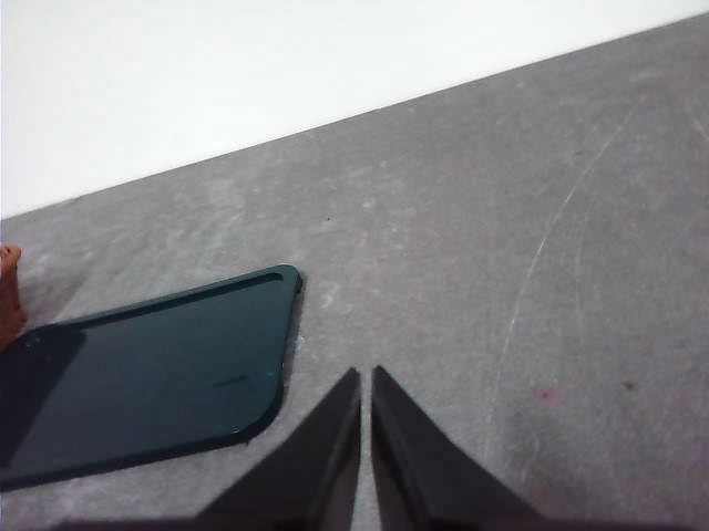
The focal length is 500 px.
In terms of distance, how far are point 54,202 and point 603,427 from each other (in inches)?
32.88

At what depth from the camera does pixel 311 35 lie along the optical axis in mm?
648

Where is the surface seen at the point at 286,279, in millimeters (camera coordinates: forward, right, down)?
(387, -60, 12)

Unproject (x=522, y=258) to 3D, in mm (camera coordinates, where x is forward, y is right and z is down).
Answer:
(335, 107, -4)

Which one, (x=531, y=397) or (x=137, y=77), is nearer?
(x=531, y=397)

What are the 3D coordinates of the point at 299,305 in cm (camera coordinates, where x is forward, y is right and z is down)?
(36.6, -4.7, 3.1)

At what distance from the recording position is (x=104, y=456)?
291 millimetres

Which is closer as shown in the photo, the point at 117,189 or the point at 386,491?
the point at 386,491

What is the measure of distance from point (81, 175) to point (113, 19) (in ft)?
0.792

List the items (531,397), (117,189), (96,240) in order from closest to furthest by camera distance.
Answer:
(531,397) → (96,240) → (117,189)

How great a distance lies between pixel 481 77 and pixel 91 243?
536mm

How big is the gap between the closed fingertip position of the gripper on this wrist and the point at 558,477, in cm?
13.2

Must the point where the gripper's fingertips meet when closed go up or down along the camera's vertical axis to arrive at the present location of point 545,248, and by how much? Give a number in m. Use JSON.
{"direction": "up", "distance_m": 0.040}

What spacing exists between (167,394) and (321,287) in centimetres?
12.8

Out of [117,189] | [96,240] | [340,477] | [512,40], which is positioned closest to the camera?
[340,477]

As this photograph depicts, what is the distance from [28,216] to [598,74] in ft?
2.676

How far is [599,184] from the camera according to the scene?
0.380 metres

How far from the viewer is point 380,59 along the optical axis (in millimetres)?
661

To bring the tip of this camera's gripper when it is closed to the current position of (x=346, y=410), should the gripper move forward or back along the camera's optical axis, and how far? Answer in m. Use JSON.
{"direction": "back", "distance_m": 0.026}

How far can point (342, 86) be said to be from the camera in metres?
0.682

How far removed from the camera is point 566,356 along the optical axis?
0.849 feet

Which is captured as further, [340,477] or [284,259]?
[284,259]

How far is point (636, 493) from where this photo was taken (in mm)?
195

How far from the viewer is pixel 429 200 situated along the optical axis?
439mm

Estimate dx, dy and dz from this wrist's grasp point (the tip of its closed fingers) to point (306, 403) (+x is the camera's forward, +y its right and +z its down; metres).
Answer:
(0.163, -0.034, 0.050)

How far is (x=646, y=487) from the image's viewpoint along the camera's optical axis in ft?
0.643
